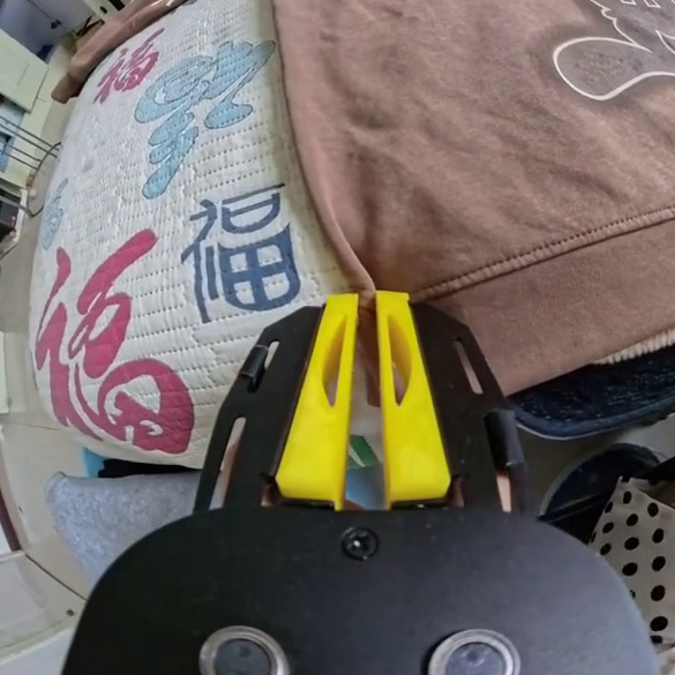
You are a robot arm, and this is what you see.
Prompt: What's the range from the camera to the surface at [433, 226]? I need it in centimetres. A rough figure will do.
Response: It's about 19 centimetres away.

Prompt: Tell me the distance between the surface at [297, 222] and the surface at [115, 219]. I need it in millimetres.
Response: The distance is about 213 millimetres.

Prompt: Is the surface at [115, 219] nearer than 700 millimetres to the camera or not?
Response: yes

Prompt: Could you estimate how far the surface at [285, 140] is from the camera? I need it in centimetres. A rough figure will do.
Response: About 24 centimetres from the camera.

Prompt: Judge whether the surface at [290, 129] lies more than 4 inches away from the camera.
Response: yes

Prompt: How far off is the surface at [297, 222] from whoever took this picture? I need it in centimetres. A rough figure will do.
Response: 23 centimetres or so.

